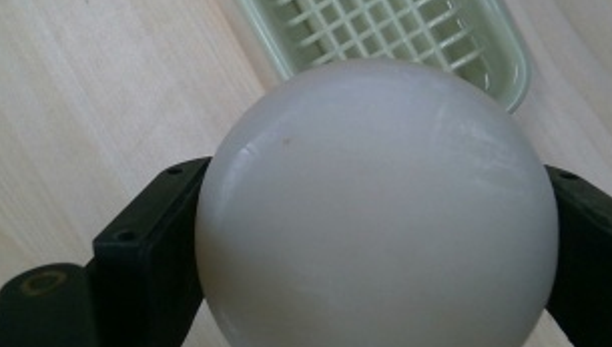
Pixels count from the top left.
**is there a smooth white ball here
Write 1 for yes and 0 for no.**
1

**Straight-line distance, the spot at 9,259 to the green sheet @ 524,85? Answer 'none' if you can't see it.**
none

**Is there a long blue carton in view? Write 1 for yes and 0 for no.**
0

